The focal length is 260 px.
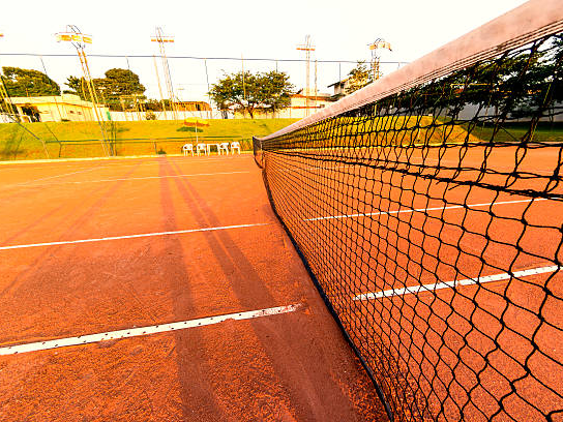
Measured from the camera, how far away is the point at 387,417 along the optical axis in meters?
1.80

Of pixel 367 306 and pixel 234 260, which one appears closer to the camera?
pixel 367 306

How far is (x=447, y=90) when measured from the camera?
6.50 ft

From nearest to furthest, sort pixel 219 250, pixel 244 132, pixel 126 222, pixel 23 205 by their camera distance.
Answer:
pixel 219 250
pixel 126 222
pixel 23 205
pixel 244 132

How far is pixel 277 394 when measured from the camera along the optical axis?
2017mm

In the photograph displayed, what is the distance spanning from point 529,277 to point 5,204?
1207 cm

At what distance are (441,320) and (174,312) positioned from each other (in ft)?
9.03

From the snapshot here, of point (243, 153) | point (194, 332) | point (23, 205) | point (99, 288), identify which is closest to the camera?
point (194, 332)

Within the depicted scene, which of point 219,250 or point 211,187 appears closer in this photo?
point 219,250

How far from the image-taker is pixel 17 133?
25.2 meters

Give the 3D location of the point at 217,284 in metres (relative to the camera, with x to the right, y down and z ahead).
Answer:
(-0.81, 0.95, 3.36)

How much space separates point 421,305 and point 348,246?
1541 millimetres

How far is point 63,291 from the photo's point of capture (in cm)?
338

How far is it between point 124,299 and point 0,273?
7.49 feet

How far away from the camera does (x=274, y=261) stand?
12.7ft

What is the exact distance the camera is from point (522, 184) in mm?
8155

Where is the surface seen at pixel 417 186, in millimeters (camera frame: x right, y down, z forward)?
(4431, -794, 8453)

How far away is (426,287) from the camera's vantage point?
3.07 m

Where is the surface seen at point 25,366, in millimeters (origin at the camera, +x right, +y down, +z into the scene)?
(-2253, 1370, 2332)

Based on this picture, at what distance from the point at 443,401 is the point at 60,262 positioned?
5.16 m

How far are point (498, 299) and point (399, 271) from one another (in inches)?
40.2

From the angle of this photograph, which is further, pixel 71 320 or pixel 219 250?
pixel 219 250

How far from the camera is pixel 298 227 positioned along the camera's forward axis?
16.9ft
